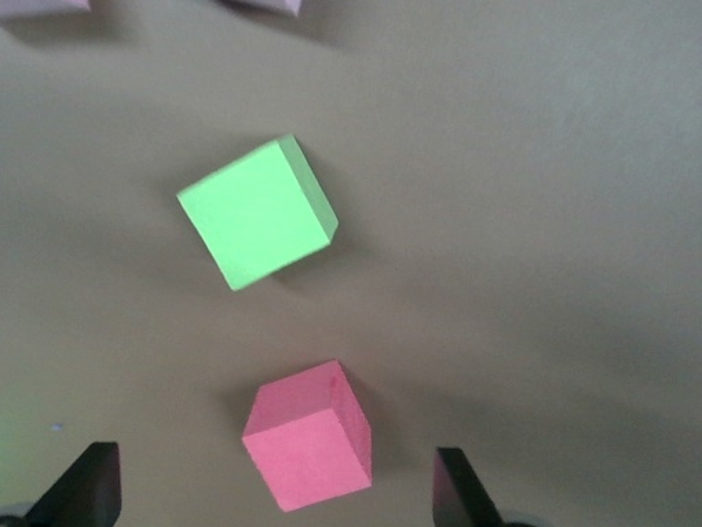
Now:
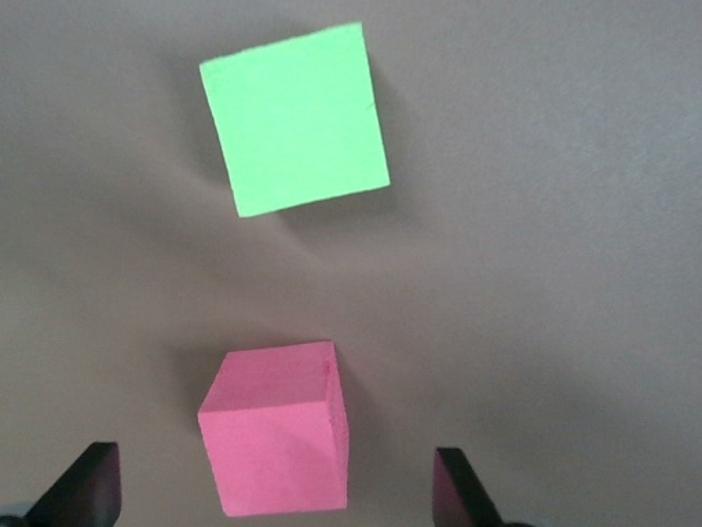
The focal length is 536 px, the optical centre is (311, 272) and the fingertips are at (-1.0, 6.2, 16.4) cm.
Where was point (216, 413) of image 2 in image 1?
[256, 434]
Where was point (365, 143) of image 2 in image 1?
[303, 219]
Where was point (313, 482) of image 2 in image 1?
[341, 471]
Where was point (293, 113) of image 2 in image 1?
[248, 212]
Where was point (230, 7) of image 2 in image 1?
[194, 137]
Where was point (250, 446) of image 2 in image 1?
[287, 454]
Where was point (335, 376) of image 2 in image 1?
[343, 386]
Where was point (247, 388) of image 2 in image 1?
[276, 410]
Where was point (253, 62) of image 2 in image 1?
[212, 185]
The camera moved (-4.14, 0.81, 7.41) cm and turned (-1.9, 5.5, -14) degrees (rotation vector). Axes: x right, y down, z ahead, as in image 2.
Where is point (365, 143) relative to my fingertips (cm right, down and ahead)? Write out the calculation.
Same point in image 1: (303, 219)
Lens distortion: small
Corrected for the turn = (303, 219) rotated by (1.9, -5.5, 14) degrees = (267, 194)
Shift in x = 267 - 365 = -98 px
Pixels from centre = 267 - 311 = -44 px
Depth = (focal length · move right - pixels from centre · move ahead) / shift = (536 · (-4.14) - (-44) · 7.41) / (-98) = (-2219.04 - (-326.04)) / (-98) = -1893 / (-98) = 19.3 cm
Right of the camera = (x - centre x) · depth / focal length = (365 - 311) · 19.3 / 536 = 1.9 cm
Down from the camera = (y - centre y) · depth / focal length = (143 - 272) · 19.3 / 536 = -4.6 cm
From the fingertips = (right, down, depth) - fingertips = (1.9, -4.6, 19.3) - (-1.0, 6.2, 16.4) = (2.9, -10.8, 2.9) cm
Between the fingers? no
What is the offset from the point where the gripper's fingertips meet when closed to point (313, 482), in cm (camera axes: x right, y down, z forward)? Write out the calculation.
Same point in image 1: (341, 471)
Lens distortion: small
Corrected for the turn = (341, 471) rotated by (1.9, -5.5, 14) degrees = (243, 447)
Shift in x = 243 - 313 = -70 px
Pixels from centre = 243 - 311 = -68 px
Depth = (focal length · move right - pixels from centre · move ahead) / shift = (536 · (-4.14) - (-68) · 7.41) / (-70) = (-2219.04 - (-503.88)) / (-70) = -1715.16 / (-70) = 24.5 cm
Right of the camera = (x - centre x) · depth / focal length = (313 - 311) · 24.5 / 536 = 0.1 cm
Down from the camera = (y - centre y) · depth / focal length = (482 - 272) · 24.5 / 536 = 9.6 cm
From the fingertips = (right, down, depth) - fingertips = (0.1, 9.6, 24.5) - (-1.0, 6.2, 16.4) = (1.1, 3.4, 8.1) cm
Between the fingers? no
